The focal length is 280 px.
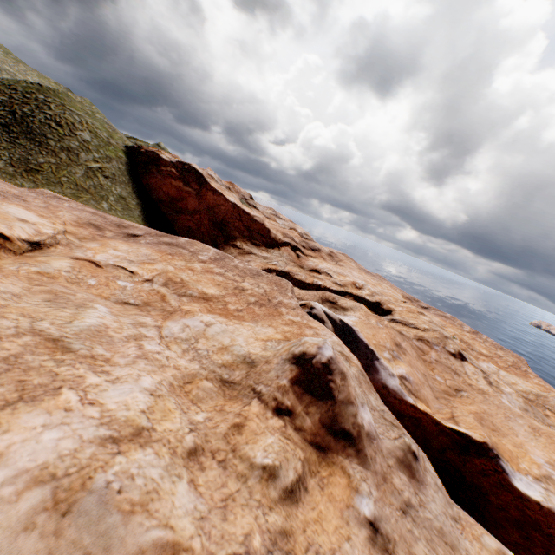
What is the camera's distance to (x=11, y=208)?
18.1 meters

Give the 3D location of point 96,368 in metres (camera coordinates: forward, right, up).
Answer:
(10.15, -6.61, -3.35)

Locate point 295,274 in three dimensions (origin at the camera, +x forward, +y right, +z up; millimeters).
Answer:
(35344, 2264, 387)

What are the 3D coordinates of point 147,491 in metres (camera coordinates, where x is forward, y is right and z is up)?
(7.05, -3.30, -5.43)

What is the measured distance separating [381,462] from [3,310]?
16198mm

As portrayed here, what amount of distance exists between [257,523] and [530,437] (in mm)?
24728

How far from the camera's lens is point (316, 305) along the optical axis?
21234 mm

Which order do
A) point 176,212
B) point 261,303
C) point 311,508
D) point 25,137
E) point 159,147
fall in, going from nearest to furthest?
point 311,508
point 261,303
point 25,137
point 176,212
point 159,147

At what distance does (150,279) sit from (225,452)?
13.0 metres

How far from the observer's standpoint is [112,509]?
20.7ft

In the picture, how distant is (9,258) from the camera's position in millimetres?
14852

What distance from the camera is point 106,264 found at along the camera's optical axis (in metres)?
18.6

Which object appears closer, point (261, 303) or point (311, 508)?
point (311, 508)

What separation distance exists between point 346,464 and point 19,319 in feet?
44.8

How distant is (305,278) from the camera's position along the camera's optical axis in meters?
34.9

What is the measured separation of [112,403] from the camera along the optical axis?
902cm

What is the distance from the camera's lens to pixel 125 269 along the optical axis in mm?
18781

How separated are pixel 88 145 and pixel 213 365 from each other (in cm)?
3336

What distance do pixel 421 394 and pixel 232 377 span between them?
14498 millimetres

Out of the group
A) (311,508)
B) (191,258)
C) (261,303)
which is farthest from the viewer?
(191,258)

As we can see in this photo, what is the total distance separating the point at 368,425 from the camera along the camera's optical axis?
12641 mm

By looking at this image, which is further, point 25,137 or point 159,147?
point 159,147
